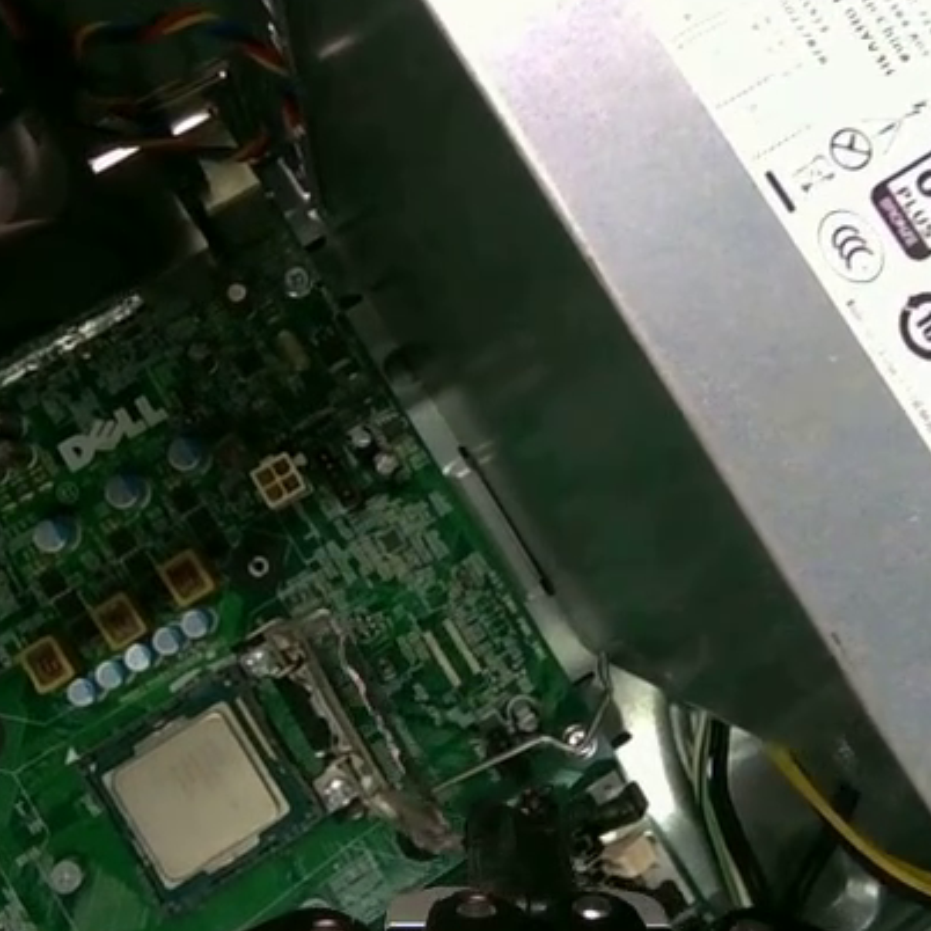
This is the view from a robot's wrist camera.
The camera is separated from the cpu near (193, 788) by 209 millimetres.
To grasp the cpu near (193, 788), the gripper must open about 34 millimetres.
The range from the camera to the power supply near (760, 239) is 89 millimetres.
